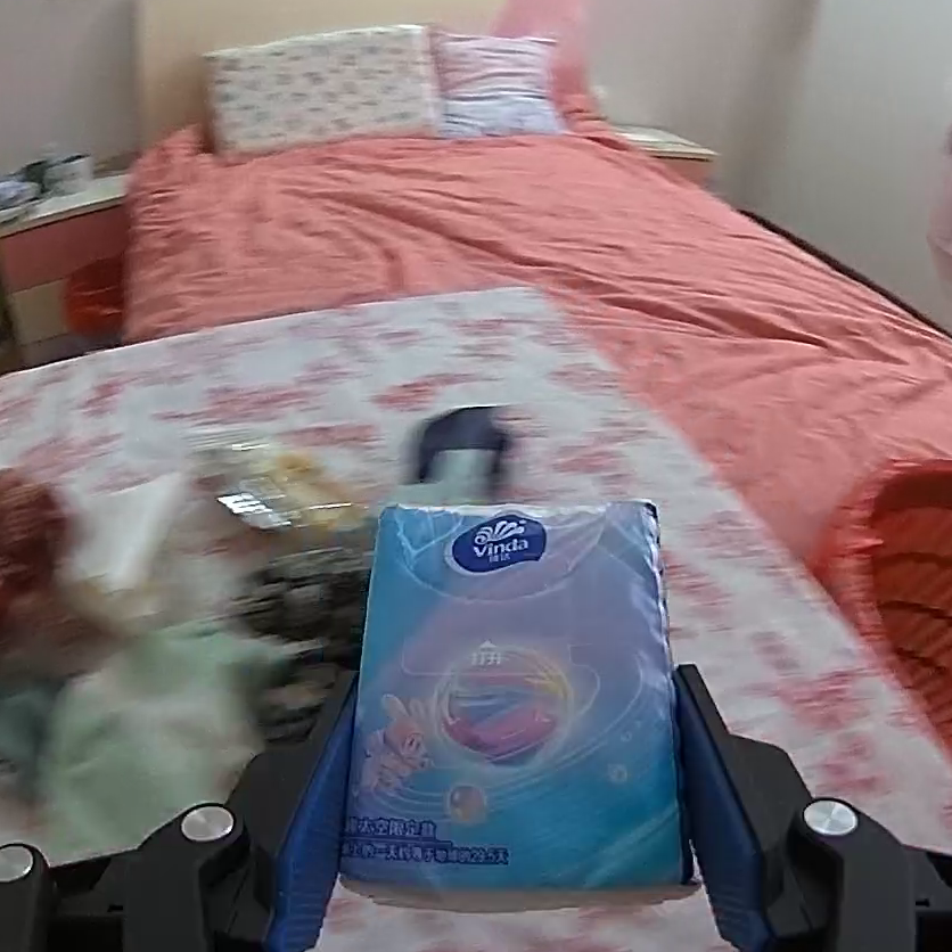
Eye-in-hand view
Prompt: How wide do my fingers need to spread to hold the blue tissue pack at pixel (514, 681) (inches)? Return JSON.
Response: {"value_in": 1.9}

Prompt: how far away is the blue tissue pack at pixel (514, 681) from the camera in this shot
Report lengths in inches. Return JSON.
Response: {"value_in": 4.1}

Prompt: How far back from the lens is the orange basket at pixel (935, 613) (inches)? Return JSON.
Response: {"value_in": 18.9}

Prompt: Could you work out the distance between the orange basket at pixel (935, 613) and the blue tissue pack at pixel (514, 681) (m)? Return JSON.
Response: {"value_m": 0.500}

